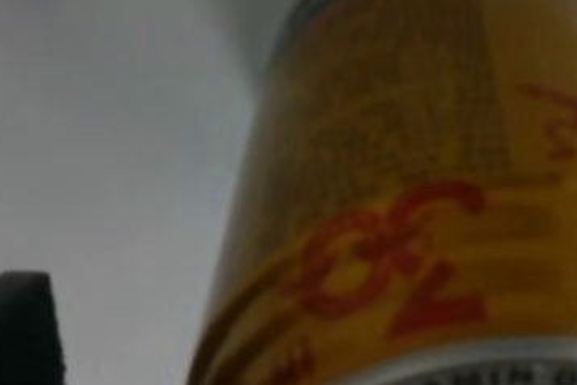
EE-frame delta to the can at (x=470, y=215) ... right: 0 centimeters / up: 3 centimeters / back: 2 centimeters
